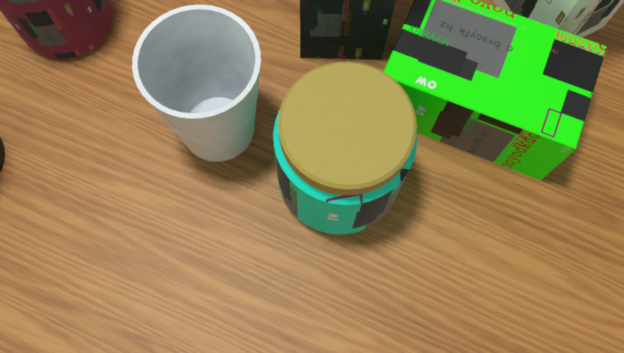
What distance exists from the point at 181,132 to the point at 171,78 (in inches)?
1.76

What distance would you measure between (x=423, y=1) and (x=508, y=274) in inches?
7.39

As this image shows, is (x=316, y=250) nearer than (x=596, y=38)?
Yes

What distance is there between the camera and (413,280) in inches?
16.52

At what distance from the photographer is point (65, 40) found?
0.442 m

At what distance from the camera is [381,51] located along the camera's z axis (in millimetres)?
459

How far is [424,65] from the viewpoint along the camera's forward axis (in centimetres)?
40.1

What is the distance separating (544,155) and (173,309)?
0.258 m

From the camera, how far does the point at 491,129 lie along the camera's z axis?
1.331 ft

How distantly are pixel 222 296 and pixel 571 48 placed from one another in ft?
0.900

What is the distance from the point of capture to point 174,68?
406 millimetres

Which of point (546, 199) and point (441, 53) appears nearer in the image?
point (441, 53)

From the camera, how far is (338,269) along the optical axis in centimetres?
42.1

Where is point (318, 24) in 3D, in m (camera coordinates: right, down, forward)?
(0.004, -0.102, 0.427)

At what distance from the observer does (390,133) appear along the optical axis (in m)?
0.349

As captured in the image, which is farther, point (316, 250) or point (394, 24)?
point (394, 24)

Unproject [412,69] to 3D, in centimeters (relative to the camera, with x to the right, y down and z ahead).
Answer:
(6.3, -6.7, 40.0)

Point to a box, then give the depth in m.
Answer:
(495,82), 0.398 m
